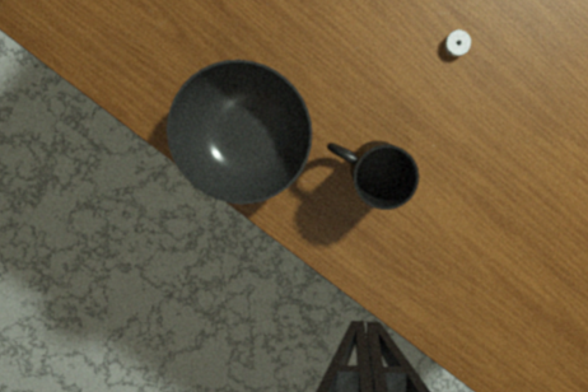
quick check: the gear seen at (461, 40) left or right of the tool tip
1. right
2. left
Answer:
1. right
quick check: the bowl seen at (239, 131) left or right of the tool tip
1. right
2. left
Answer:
2. left
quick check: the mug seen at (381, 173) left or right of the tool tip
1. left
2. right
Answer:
2. right
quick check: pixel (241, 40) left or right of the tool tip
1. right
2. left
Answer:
2. left
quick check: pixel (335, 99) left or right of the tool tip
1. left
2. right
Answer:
1. left
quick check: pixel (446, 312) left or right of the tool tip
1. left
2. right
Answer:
2. right
